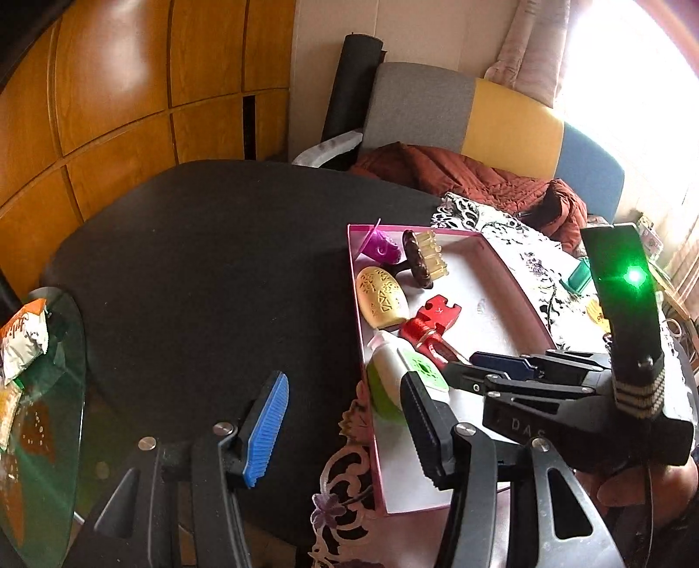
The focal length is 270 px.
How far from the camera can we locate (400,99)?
767 millimetres

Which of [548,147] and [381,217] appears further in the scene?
[548,147]

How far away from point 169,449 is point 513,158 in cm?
110.3

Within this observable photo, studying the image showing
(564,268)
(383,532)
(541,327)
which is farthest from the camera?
(564,268)

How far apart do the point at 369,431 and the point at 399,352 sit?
5.6cm

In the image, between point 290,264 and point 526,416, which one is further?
point 290,264

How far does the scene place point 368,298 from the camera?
0.238 meters

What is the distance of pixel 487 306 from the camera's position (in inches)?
10.66

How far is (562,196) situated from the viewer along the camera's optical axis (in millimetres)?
556

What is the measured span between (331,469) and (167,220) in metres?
0.436

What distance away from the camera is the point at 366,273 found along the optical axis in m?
0.256

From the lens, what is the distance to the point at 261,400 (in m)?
0.092

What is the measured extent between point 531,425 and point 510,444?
0.034 m

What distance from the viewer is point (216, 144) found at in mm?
805

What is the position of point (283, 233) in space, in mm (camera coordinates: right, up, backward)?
(-79, 95, -342)

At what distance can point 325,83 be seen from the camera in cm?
99.3

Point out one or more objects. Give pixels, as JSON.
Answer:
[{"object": "window", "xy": [633, 87]}]

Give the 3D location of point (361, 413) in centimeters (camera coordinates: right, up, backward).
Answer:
(1.3, -7.8, -18.5)
